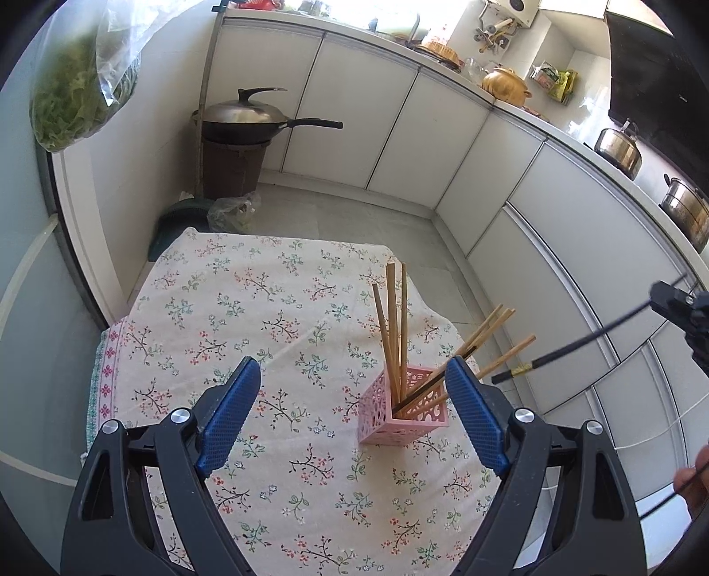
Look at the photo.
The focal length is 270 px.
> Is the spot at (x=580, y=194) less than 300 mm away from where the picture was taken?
no
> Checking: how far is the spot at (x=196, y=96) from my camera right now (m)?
0.682 m
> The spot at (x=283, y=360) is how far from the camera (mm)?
362 mm
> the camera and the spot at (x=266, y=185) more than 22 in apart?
yes
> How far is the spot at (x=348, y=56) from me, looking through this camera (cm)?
75.2 cm
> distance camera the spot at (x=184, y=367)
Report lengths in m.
0.298 m
